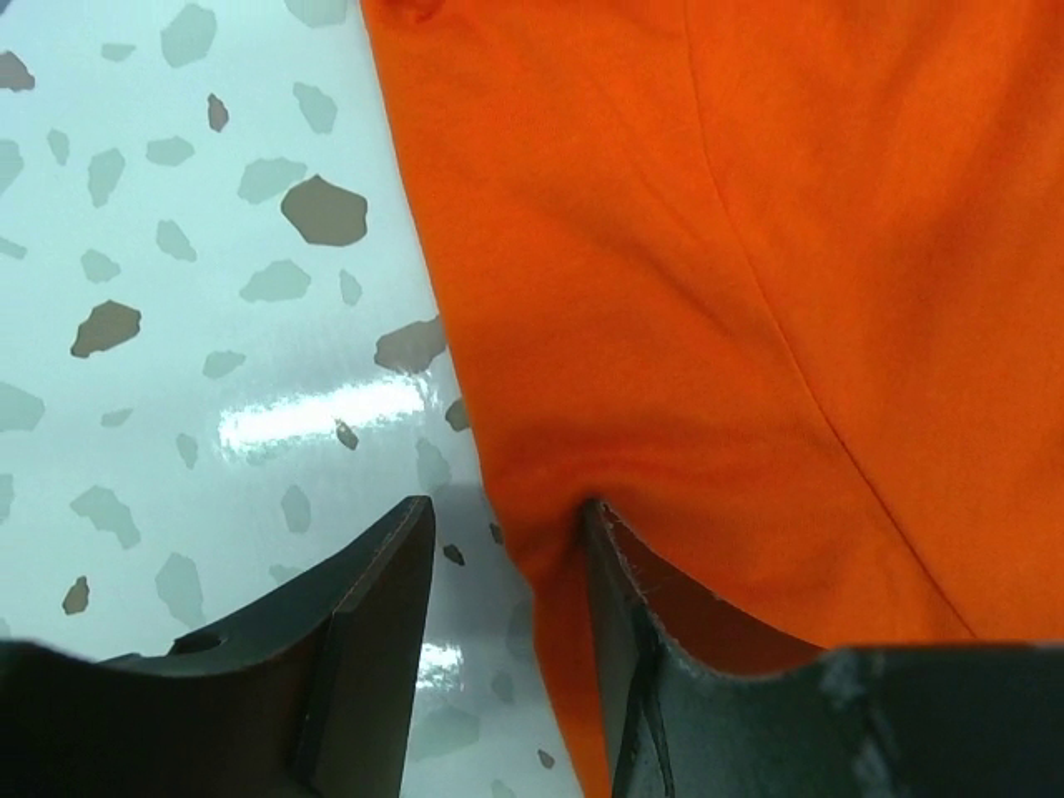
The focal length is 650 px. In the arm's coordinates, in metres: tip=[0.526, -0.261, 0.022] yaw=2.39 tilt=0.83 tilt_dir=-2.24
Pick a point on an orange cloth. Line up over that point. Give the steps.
Orange cloth: pixel (743, 241)
Going straight down, the gripper lands at: (509, 508)
Gap right in the image ≈ 0.054 m
Gap up in the image ≈ 0.063 m
Image right, in the arm's axes = (cos(yaw), sin(yaw)) = (cos(2.39), sin(2.39)) = (-0.731, 0.683)
Image up, in the arm's axes = (-sin(yaw), cos(yaw)) = (-0.683, -0.731)
Move = gap right · image right + gap up · image up = 0.054 · (-0.731, 0.683) + 0.063 · (-0.683, -0.731) = (-0.083, -0.009) m
New position = tip + move = (0.526, -0.261) + (-0.083, -0.009) = (0.443, -0.270) m
Distance to move = √((-0.083)² + (-0.009)²) = 0.083 m
Already lined up (within 0.02 m)? 0.083 ≥ 0.02, so no
